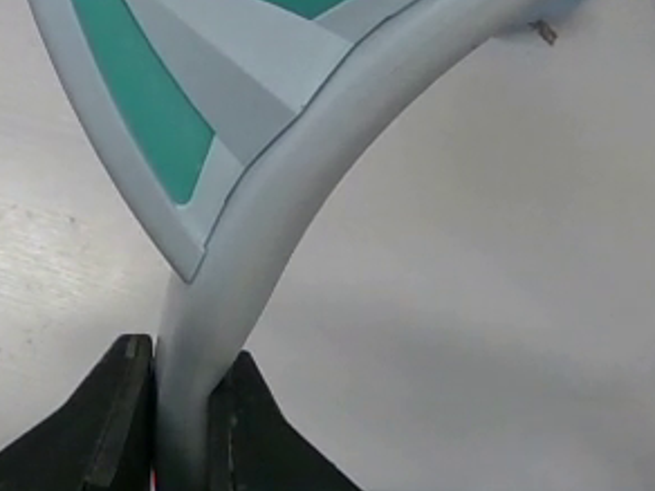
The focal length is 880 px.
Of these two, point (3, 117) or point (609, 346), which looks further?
point (609, 346)

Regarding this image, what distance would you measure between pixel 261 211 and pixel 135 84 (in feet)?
0.074

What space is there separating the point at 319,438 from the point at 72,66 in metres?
0.446

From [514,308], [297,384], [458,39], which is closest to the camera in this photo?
[458,39]

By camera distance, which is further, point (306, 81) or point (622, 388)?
point (622, 388)

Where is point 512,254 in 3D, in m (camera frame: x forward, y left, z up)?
(0.575, -0.115, -0.006)

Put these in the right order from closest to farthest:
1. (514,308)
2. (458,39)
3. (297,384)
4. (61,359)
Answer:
(458,39) → (61,359) → (297,384) → (514,308)

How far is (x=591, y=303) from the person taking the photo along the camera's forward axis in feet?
1.922

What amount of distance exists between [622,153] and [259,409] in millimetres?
540

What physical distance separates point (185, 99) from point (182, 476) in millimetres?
57

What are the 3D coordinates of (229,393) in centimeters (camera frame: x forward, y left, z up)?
(11.6, 1.3, -2.0)

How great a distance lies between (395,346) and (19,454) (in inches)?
18.19

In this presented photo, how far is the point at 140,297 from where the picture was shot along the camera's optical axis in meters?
0.505

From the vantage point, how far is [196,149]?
108mm

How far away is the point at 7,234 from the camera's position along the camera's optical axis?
488 millimetres

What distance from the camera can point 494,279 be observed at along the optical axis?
1.868ft

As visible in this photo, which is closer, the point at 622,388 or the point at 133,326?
the point at 133,326

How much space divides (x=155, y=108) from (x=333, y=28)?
23mm

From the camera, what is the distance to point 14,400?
0.479m

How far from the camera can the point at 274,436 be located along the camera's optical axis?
0.100 meters

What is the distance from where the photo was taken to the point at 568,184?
23.30 inches

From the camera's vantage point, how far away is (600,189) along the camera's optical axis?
1.961 feet

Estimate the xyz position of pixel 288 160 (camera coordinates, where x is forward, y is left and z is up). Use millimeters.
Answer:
(109, 5, 10)
